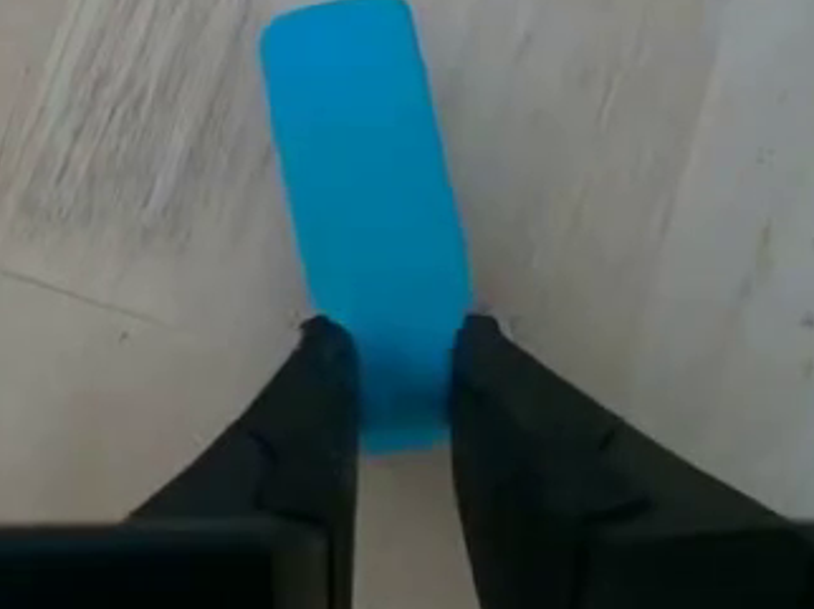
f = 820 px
> In the wrist camera image, what side-to-side and up-down translation aligns the tool tip with the light-blue block at (367, 198) (cm)? Format: JSON Use signs: + is right and up.
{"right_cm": -0.4, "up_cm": 2.4}
> Checking: how far is the light-blue block at (367, 198) from my camera right now (cm)? Format: JSON
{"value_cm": 9.6}
